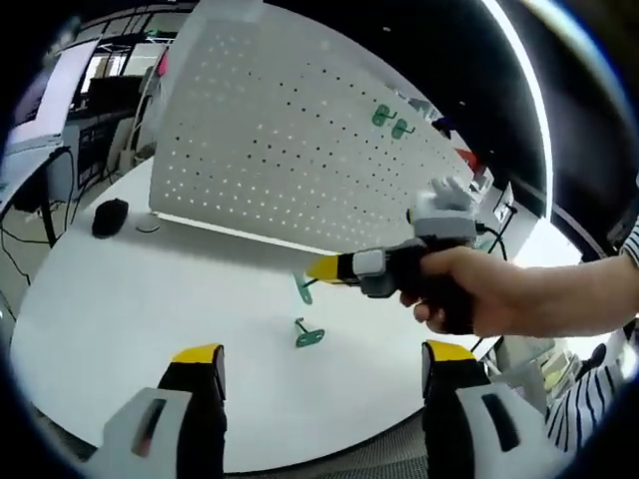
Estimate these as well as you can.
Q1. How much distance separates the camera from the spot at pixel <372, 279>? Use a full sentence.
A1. Seen from the camera, the spot at pixel <372, 279> lies at a depth of 19.3 cm.

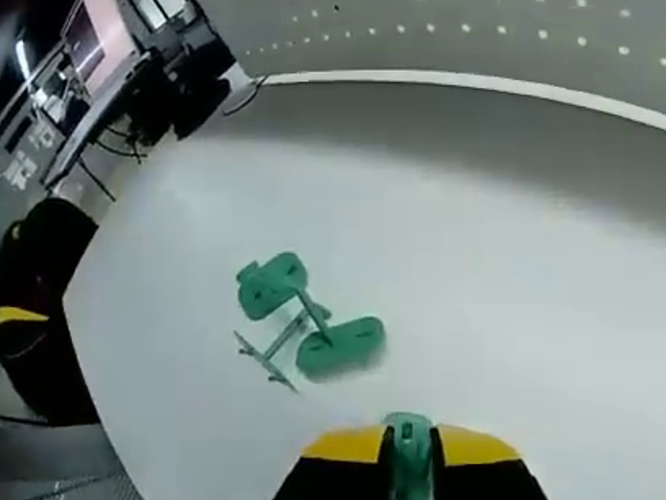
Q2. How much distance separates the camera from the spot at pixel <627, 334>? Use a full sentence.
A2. Seen from the camera, the spot at pixel <627, 334> lies at a depth of 10.0 cm.

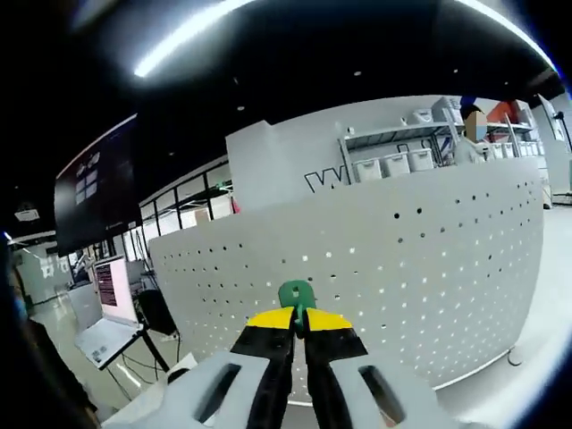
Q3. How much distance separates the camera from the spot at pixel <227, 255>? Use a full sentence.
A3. Seen from the camera, the spot at pixel <227, 255> lies at a depth of 22.9 cm.

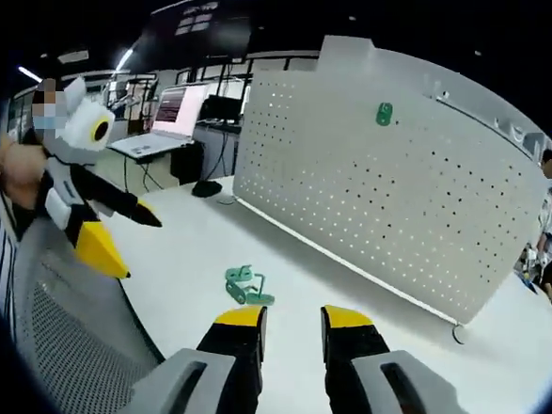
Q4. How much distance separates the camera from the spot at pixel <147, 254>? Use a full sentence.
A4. Seen from the camera, the spot at pixel <147, 254> lies at a depth of 31.0 cm.

